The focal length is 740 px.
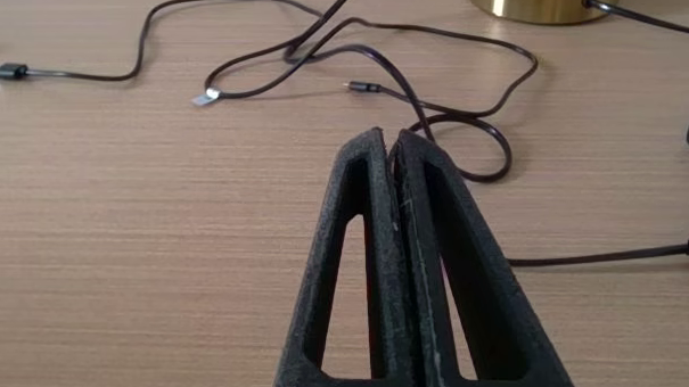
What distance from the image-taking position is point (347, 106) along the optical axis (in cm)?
48.3

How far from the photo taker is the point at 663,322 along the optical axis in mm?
348

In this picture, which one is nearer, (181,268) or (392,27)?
(181,268)

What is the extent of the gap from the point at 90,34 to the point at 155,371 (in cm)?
33.1

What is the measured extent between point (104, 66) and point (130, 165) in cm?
12.3

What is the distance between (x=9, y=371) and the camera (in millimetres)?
322

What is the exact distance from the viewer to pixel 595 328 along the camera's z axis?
1.130 ft

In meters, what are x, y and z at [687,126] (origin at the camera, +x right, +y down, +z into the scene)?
(0.213, -0.042, 0.466)

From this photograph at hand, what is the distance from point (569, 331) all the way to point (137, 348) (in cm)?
19.7

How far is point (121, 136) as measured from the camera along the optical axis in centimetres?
45.9

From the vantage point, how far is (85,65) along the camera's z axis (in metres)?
0.523

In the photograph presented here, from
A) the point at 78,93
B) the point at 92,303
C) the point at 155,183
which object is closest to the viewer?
the point at 92,303

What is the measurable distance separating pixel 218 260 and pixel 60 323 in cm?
8.0

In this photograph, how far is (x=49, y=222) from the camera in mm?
397

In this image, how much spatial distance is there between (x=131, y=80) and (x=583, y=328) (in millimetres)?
337

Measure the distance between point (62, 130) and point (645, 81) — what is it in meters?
0.388

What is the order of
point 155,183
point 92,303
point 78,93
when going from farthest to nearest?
point 78,93 > point 155,183 > point 92,303

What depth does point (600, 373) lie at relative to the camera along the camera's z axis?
1.061 ft

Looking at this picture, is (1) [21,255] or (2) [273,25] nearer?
(1) [21,255]

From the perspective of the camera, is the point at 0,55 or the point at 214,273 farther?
the point at 0,55

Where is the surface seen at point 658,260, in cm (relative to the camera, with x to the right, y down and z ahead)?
(15.8, 3.4, 37.9)

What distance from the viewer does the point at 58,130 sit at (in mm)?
463

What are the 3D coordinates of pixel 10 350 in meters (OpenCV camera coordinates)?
(-0.152, 0.071, 0.331)
